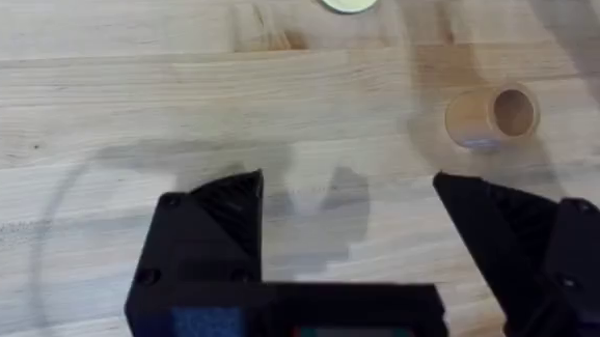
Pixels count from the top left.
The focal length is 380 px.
| breadth of the cup (mm) | 55 |
| the cup camera range (mm) | 345 |
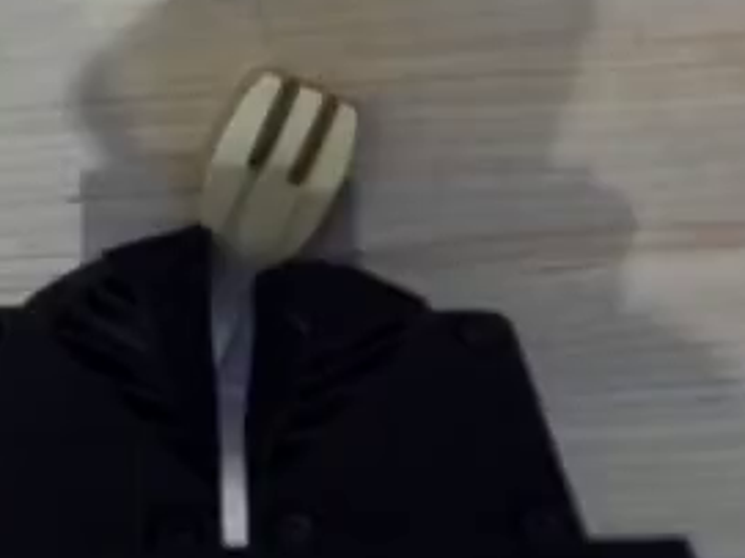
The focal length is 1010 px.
| breadth of the pale wooden fork (mm) | 28 |
| the pale wooden fork camera range (mm) | 205 |
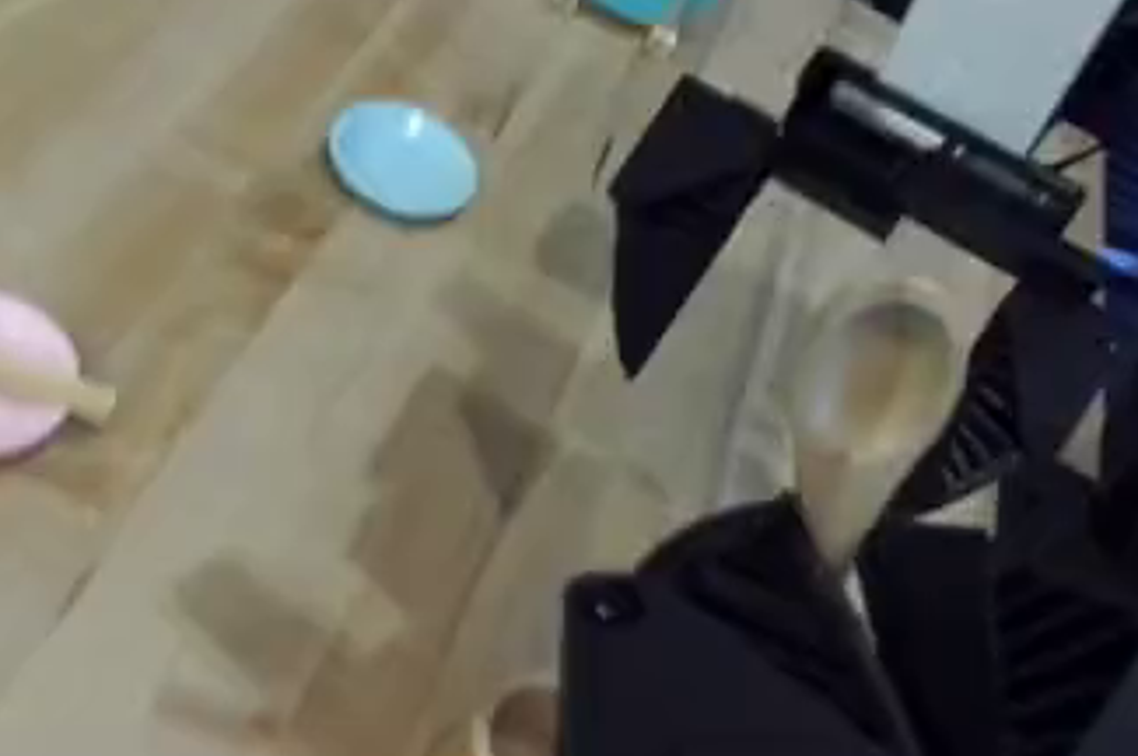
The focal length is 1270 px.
| breadth of the light blue plate (mm) | 80 |
| the light blue plate camera range (mm) | 668 |
